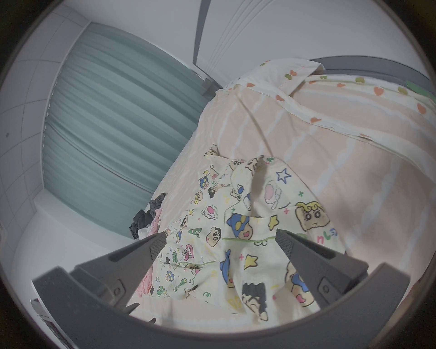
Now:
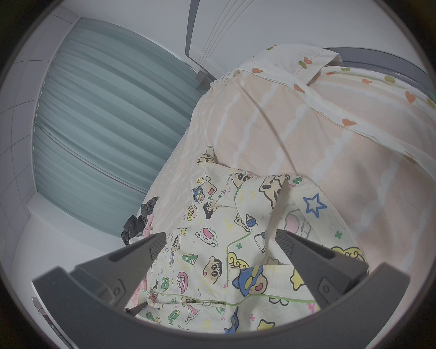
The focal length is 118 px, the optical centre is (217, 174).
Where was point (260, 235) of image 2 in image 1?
[246, 197]
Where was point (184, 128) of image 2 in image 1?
[191, 131]
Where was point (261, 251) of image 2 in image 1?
[248, 210]
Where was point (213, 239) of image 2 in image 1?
[214, 213]
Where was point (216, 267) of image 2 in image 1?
[216, 234]
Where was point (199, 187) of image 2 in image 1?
[205, 177]
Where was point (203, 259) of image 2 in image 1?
[206, 230]
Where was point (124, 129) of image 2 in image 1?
[135, 131]
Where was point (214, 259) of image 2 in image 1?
[215, 228]
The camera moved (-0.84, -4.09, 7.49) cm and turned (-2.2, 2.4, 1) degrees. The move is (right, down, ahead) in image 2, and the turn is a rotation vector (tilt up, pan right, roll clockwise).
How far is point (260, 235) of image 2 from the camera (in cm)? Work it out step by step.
Same point in image 1: (246, 197)
Lens distortion: too large to triangulate
Estimated depth: about 12.7 cm
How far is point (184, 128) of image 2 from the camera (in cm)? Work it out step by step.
Same point in image 1: (191, 131)
Lens distortion: small
Corrected for the turn = (191, 131) rotated by (2.2, -2.4, -1) degrees = (185, 126)
Shift in y = 126 - 128 = -2 px, too small to triangulate
Estimated depth: about 138.2 cm
